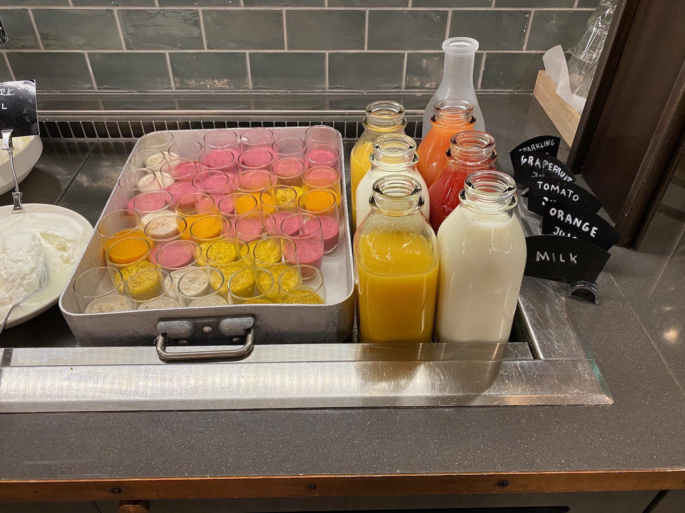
distance camera to the glass tumbler @ 324,215 ... 102 cm
the stainless steel tray @ 224,316 z distance from camera ... 81 cm
the orange juice bottle @ 395,266 camera distance ... 75 cm
Distance (the stainless steel tray @ 224,316, the red juice bottle @ 458,169) ... 33 cm
